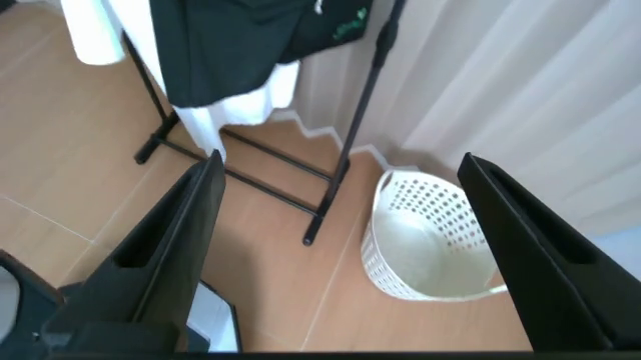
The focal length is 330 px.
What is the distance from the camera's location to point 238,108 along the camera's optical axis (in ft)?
3.188

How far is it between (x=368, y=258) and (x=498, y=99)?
626mm

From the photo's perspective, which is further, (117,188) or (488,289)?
(117,188)

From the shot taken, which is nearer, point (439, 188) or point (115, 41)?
point (115, 41)

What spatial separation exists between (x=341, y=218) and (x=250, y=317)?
493 mm

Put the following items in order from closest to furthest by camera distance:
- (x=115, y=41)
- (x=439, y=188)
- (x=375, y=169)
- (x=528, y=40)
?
(x=115, y=41)
(x=528, y=40)
(x=439, y=188)
(x=375, y=169)

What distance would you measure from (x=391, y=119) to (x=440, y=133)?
0.640 ft

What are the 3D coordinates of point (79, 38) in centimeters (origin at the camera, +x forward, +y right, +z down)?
(51.9, -39.0, -22.8)

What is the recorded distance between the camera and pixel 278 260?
1.188m

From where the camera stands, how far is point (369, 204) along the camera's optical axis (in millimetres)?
1343

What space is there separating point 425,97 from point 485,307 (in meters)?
0.855

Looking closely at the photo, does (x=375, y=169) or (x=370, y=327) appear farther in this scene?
(x=375, y=169)

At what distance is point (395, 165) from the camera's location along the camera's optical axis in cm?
134.7

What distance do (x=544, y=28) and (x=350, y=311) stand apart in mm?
994

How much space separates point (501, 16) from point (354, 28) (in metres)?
0.321

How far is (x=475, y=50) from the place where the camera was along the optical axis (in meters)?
0.783

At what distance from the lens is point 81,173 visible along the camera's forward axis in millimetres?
1246

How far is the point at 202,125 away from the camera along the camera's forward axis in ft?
2.695

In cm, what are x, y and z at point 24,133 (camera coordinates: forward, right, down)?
(127.8, -118.2, -18.0)

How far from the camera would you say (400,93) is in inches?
42.91

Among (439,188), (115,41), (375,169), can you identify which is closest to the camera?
(115,41)

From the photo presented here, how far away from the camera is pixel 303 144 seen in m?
1.429

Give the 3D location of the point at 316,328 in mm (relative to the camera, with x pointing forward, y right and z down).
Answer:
(1102, -4, 517)
